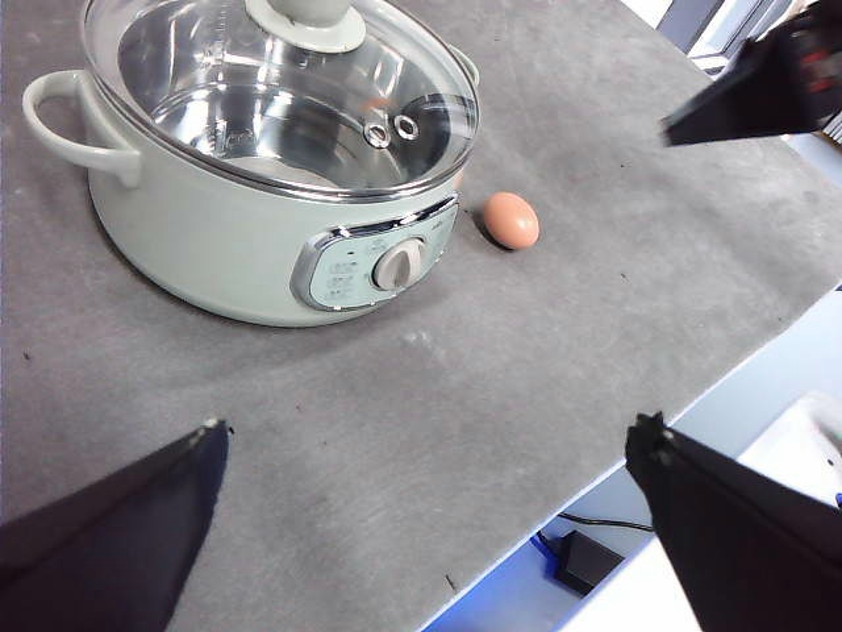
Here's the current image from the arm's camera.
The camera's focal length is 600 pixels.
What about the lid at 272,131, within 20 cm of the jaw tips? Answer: no
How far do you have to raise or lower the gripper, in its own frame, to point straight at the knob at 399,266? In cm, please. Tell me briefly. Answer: It's 2.8 cm down.
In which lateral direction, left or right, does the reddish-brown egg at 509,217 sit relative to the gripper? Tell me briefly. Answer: Right, judging by the image.
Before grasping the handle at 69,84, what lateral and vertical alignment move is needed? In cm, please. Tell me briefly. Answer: Slide 19.6 cm left and 7.6 cm up.
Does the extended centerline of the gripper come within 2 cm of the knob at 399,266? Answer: no
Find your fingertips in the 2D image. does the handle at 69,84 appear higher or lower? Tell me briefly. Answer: In the 2D image, the handle at 69,84 appears higher than the fingertips.
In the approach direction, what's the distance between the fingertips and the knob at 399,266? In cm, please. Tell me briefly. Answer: Approx. 23.9 cm.
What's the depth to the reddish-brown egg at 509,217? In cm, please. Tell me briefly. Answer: I'd say 53.7 cm.
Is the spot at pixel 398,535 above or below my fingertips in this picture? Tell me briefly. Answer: The spot at pixel 398,535 appears below the fingertips in the picture.
